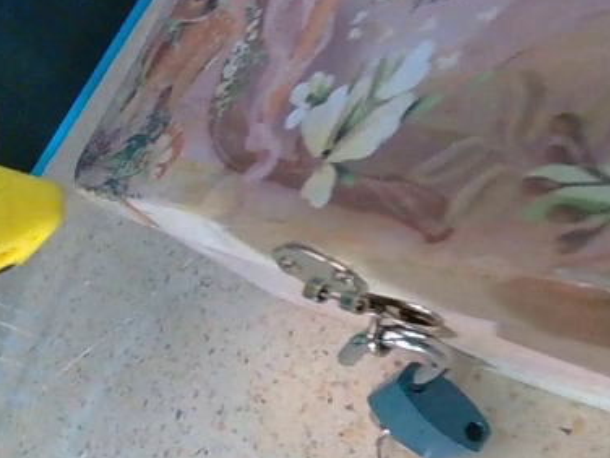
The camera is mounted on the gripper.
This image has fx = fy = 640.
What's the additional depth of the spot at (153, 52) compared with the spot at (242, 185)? 7.4 centimeters
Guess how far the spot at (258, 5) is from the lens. 16.5 centimeters
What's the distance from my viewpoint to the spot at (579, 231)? 7.1 centimeters
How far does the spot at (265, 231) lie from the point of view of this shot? 11.9 centimeters
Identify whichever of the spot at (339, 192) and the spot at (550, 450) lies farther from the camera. the spot at (550, 450)
